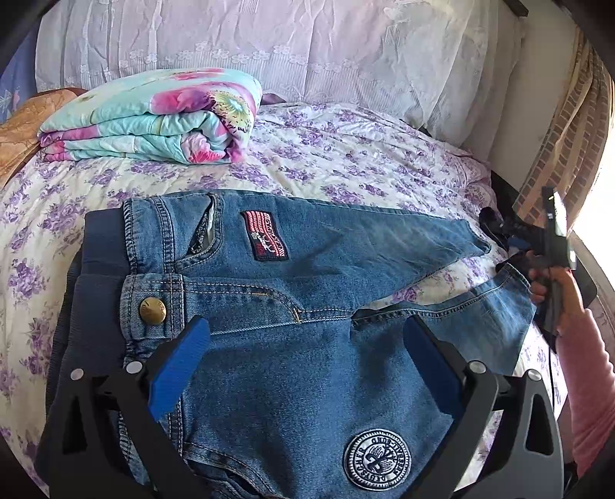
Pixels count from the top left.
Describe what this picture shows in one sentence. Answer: A pair of blue jeans lies on a bed with a purple floral sheet, with a folded colourful quilt behind it, dark gripper jaws in the foreground and a hand holding a black device at the right.
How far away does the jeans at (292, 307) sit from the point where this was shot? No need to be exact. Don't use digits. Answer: Sixteen centimetres.
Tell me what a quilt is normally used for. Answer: A quilt is normally used to keep a person warm in bed.
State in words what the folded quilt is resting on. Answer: The folded quilt is resting on the bed, on top of the floral sheet.
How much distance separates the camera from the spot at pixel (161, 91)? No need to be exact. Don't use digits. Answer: Twenty-five centimetres.
